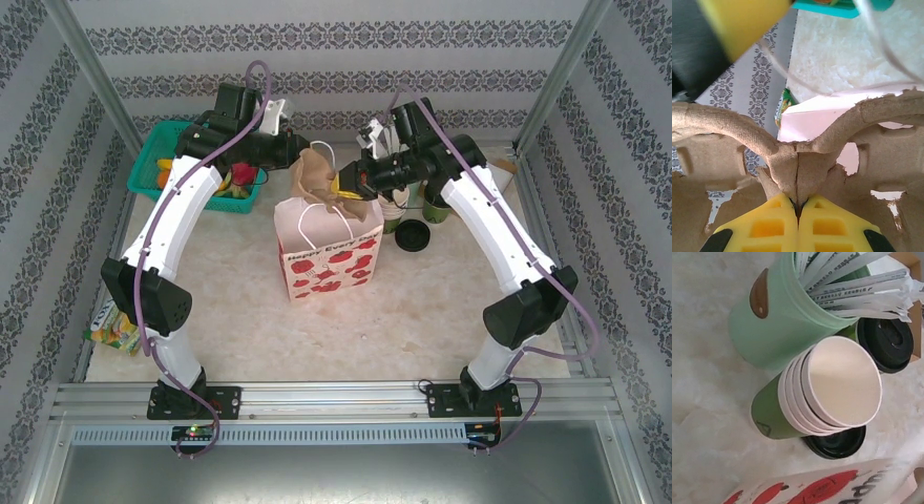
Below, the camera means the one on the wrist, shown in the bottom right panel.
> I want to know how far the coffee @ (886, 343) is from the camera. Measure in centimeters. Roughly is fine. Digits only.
44
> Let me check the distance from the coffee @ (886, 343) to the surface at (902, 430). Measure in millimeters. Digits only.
203
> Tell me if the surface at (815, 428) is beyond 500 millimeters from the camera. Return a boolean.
false
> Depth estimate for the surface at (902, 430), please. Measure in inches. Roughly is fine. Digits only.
23
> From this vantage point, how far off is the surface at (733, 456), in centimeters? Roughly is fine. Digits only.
42
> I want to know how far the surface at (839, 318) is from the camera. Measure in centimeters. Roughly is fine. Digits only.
36
